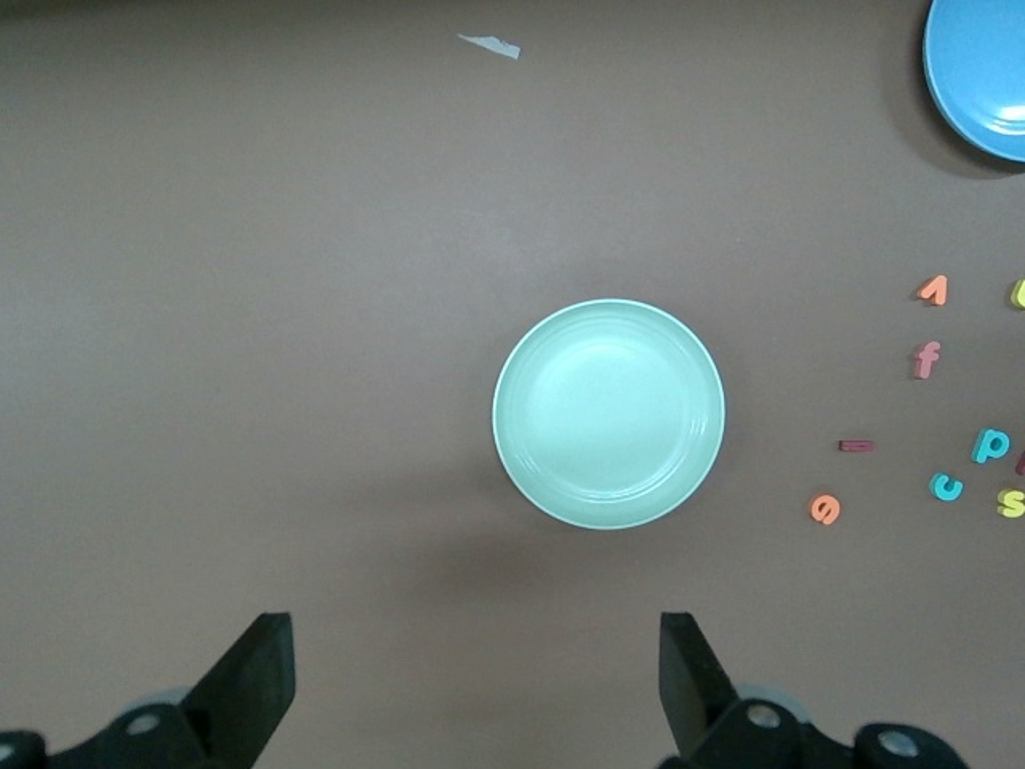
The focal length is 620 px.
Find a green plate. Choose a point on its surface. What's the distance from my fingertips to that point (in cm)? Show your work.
Where the fingertips would meet: at (478, 626), depth ≈ 16.4 cm
Green plate: at (610, 404), depth ≈ 54.4 cm
Ahead = object depth - fingertip depth = 54.4 - 16.4 = 38.0 cm
Right of the fingertips ≈ 9.2 cm
Down from the fingertips ≈ -5.1 cm
Total distance = sqrt(ahead^2 + right^2 + down^2) = sqrt(38.0^2 + 9.2^2 + (-5.1)^2) = 39.4 cm
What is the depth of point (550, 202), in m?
0.533
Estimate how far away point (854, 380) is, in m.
0.550
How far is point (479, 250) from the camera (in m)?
0.536
